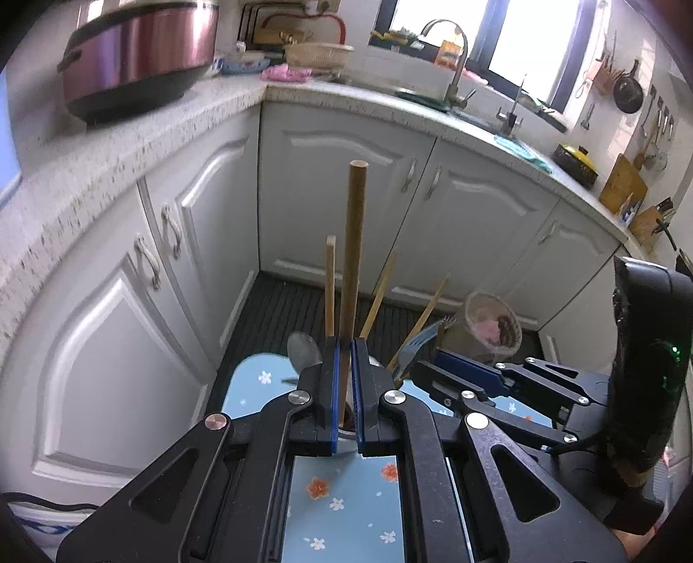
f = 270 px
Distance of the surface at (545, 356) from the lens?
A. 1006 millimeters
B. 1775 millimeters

A. 1006 millimeters

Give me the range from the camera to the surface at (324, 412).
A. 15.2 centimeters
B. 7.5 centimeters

B. 7.5 centimeters

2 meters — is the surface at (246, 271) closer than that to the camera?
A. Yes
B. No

A. Yes

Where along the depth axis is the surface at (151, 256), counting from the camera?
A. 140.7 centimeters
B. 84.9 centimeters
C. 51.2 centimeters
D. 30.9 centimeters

D. 30.9 centimeters

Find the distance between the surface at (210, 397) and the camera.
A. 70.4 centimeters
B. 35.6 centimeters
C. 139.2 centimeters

A. 70.4 centimeters

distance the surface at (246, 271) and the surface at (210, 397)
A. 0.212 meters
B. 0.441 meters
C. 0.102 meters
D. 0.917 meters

B. 0.441 meters

